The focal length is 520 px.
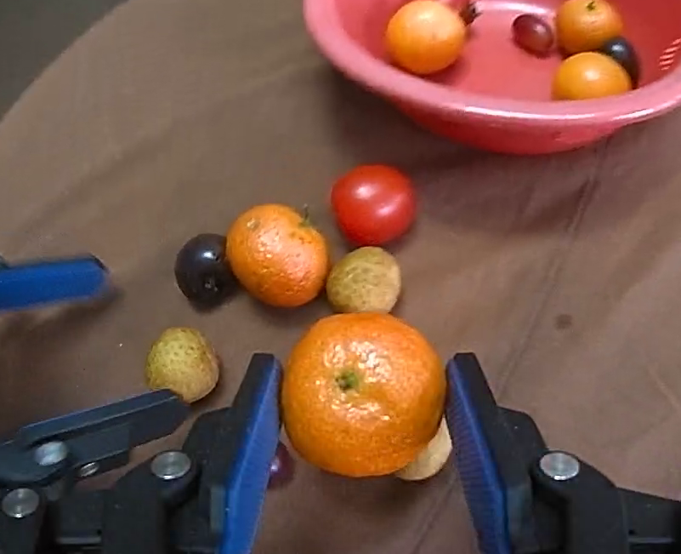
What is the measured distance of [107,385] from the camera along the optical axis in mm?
198

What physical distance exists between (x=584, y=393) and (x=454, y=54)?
168mm

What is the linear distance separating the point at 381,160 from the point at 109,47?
0.822 ft

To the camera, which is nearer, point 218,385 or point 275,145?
point 218,385

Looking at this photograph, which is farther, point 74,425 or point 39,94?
point 39,94

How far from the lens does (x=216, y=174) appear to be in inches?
9.58

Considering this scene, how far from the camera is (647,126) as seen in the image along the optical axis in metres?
0.212

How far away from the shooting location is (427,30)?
0.743 feet

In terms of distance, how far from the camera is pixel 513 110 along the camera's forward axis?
155mm

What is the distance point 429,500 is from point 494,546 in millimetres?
90

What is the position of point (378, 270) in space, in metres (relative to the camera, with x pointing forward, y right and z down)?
(0.177, 0.013, -0.002)

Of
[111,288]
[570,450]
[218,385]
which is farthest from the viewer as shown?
[111,288]

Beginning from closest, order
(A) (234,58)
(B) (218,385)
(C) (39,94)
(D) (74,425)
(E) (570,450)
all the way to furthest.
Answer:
(D) (74,425) < (E) (570,450) < (B) (218,385) < (A) (234,58) < (C) (39,94)

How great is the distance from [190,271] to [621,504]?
16.8 centimetres

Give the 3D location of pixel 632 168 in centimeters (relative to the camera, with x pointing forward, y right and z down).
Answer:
(20.2, 12.9, -4.6)

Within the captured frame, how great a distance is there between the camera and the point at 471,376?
10.9 centimetres

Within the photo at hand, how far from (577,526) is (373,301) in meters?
0.118

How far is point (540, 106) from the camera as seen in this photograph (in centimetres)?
15.4

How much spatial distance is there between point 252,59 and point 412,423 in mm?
248

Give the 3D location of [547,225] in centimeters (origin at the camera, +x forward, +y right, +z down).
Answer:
(19.7, 8.3, -2.0)

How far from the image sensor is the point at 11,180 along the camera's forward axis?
281 mm

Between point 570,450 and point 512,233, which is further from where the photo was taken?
point 512,233

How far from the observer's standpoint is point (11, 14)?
165.3 centimetres
